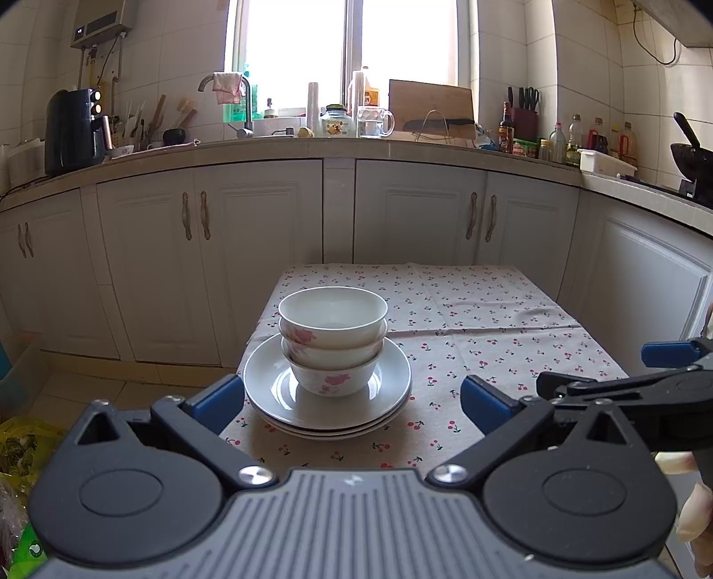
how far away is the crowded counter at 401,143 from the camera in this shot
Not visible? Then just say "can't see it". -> 77.7 cm
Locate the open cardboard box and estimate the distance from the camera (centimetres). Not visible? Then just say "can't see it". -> can't see it
